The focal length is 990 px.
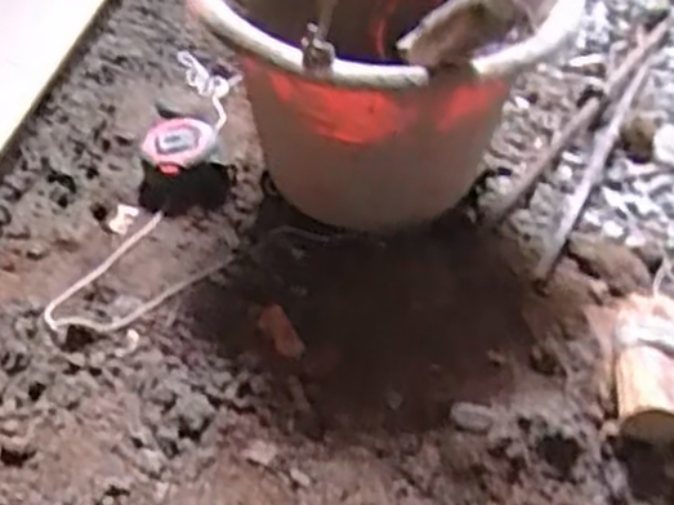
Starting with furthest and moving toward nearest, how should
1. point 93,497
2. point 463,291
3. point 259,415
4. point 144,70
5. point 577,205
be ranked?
point 144,70 > point 577,205 > point 463,291 > point 259,415 > point 93,497

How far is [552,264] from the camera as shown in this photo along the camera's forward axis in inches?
26.17

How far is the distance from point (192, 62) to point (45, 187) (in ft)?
0.585

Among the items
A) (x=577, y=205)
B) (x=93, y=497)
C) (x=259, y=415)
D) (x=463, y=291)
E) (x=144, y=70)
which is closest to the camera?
(x=93, y=497)

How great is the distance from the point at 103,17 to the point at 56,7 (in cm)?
16.3

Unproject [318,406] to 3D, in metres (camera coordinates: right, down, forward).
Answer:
(-0.011, 0.090, 0.580)

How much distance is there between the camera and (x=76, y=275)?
654 mm

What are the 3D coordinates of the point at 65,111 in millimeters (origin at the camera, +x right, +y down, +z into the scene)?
(-210, -109, 758)

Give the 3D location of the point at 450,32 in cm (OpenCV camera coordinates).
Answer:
(5.9, -11.4, 51.3)

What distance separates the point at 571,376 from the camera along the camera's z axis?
60.4cm

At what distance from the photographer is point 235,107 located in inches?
30.73

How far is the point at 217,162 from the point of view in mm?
700

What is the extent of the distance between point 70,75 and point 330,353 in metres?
0.344

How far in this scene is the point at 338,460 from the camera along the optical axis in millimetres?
560

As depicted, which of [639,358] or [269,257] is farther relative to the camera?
[269,257]

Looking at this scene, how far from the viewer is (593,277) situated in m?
0.659

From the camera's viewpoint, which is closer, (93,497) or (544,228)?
(93,497)

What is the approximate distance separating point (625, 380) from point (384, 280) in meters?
0.169

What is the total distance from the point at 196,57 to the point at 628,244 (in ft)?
1.236

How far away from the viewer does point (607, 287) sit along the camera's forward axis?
65.6cm

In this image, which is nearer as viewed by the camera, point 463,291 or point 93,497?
point 93,497

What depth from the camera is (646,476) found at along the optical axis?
22.13 inches

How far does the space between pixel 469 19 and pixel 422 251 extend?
0.216 m
